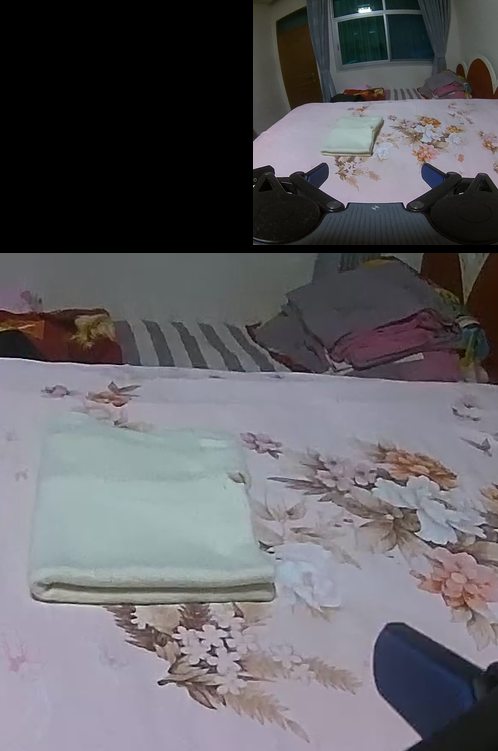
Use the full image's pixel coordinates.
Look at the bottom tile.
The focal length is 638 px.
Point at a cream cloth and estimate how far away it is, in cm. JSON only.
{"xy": [149, 520], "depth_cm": 51.7}
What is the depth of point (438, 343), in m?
1.797
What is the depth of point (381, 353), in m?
1.798
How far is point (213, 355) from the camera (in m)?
1.997
